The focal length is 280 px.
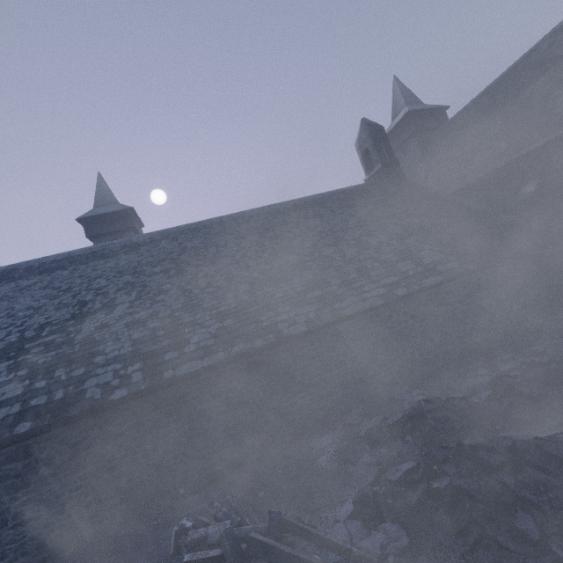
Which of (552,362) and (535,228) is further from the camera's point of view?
(535,228)

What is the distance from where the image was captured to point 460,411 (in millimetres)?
5785

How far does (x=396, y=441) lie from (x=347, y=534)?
7.92 feet

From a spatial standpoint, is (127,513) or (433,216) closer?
(127,513)

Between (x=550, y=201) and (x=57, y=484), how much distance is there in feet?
72.1

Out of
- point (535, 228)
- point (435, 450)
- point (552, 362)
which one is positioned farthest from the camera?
point (535, 228)

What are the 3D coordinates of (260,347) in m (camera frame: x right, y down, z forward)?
(-0.57, 1.82, 7.72)

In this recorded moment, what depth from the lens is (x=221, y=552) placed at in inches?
174

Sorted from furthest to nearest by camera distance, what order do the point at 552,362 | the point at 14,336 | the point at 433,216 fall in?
the point at 433,216 → the point at 14,336 → the point at 552,362

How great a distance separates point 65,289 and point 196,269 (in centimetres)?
502

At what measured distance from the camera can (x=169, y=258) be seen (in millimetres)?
12000

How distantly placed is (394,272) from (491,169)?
38.4 ft

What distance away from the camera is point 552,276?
34.7 ft

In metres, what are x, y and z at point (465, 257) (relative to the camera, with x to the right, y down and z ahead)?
(6.64, -0.87, 10.15)

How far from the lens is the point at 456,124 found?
2103 centimetres

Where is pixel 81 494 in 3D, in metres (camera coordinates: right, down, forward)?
(-4.61, 4.91, 6.48)

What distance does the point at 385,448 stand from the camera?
604 cm

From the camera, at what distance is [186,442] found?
23.4ft

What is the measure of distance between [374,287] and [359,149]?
1239 centimetres

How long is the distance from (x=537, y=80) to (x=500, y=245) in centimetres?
1247

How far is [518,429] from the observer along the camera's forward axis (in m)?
5.09

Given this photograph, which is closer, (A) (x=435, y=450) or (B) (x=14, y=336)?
(A) (x=435, y=450)

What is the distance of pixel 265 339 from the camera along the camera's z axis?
7918 millimetres
